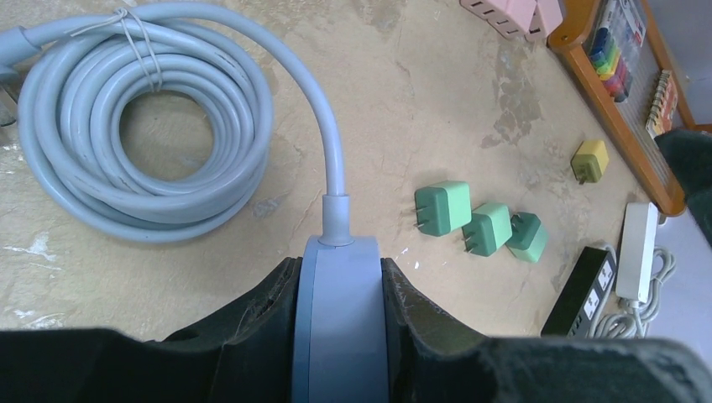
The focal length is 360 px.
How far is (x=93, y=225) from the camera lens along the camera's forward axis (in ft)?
0.57

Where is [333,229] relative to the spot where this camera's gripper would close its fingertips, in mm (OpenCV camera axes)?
(-3, -16, -13)

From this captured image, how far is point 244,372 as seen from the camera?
0.07 m

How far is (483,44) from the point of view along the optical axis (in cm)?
35.6

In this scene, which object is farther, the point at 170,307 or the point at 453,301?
the point at 453,301

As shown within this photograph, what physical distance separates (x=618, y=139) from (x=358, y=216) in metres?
0.45

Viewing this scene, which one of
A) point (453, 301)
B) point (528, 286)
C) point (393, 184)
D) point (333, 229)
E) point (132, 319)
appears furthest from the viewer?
point (528, 286)

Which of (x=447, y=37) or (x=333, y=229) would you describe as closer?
(x=333, y=229)

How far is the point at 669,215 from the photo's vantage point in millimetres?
669

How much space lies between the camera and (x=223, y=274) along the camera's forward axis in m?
0.23

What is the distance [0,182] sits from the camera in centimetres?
17.1

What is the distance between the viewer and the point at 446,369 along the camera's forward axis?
43 millimetres

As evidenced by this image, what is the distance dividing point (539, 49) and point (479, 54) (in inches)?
4.25

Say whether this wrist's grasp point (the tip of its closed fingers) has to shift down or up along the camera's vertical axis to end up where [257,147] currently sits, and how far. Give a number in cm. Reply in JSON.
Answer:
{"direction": "up", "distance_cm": 5.5}

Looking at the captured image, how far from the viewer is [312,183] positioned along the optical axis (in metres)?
0.27

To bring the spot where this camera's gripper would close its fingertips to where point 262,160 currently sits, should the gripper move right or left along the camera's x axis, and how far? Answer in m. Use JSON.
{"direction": "left", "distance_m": 0.048}

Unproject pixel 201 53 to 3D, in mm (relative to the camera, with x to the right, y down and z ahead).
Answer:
(-78, -74, 175)

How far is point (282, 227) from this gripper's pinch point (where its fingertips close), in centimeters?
11.8

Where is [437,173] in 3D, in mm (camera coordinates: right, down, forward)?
(71, -30, 338)

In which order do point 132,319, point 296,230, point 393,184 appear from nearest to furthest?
1. point 132,319
2. point 296,230
3. point 393,184

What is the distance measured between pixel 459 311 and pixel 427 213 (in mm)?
129

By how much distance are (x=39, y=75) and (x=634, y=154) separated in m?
0.67

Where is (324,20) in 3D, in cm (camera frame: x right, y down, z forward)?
(-2.6, -13.2, 25.7)

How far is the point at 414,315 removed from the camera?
0.09 m

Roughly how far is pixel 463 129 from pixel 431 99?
2.01 inches

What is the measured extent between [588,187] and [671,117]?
24.5cm

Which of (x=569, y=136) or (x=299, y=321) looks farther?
(x=569, y=136)
